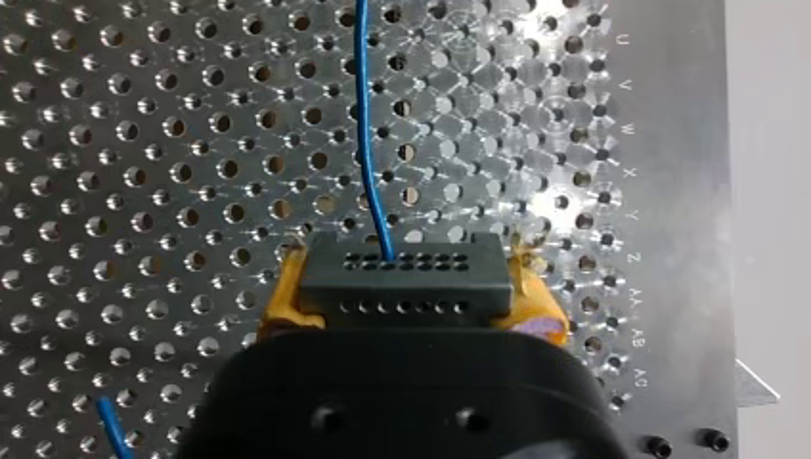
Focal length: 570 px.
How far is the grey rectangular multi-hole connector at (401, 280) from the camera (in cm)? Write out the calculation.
Physical size ≈ 4.0 cm
Endpoints: (303, 280), (509, 280)
Size in the image = 509 − 303 = 206 px
Distance from the camera = focal length × physical size ÷ size in the image = 570 × 4.0 ÷ 206 = 11.1 cm
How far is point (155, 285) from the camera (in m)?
0.26
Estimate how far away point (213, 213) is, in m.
0.26
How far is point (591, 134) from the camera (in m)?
0.27
